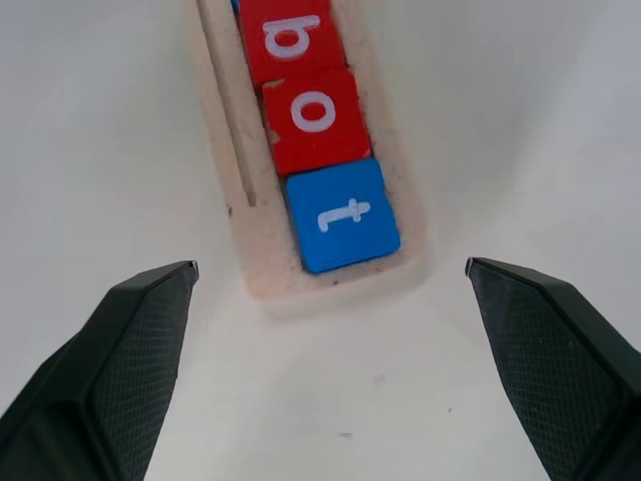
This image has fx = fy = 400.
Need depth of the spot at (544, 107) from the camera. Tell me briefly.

Measured from the camera, the spot at (544, 107) is 14.9 centimetres away.

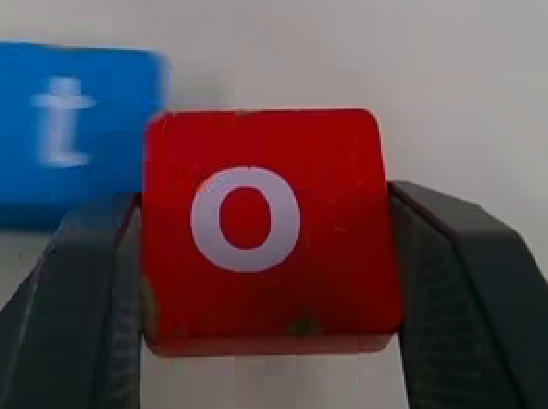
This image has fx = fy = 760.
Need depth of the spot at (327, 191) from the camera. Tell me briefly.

Measured from the camera, the spot at (327, 191) is 9.8 centimetres away.

